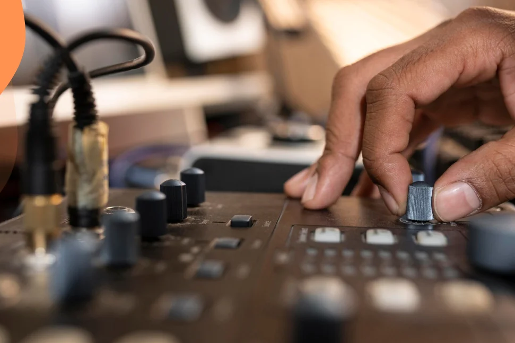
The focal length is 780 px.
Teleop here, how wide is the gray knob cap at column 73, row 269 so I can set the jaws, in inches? about 0.5 inches
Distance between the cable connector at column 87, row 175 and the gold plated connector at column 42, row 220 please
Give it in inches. about 1.0 inches
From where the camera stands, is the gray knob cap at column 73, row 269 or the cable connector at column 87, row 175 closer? the gray knob cap
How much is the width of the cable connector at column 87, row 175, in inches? about 0.5 inches
